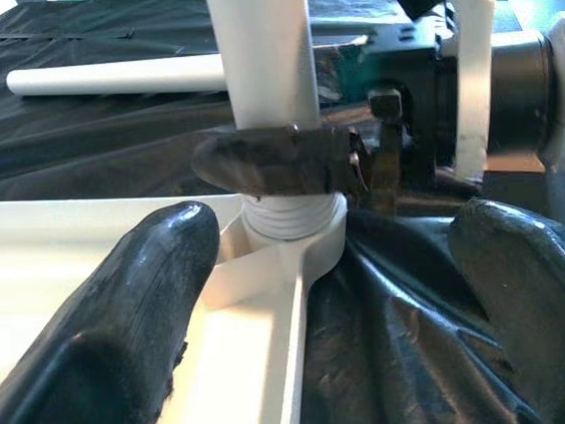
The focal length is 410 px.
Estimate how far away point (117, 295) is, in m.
0.062
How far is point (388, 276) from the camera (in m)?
0.213
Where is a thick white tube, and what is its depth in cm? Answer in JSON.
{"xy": [177, 74], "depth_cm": 40.1}
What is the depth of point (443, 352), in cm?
17.7
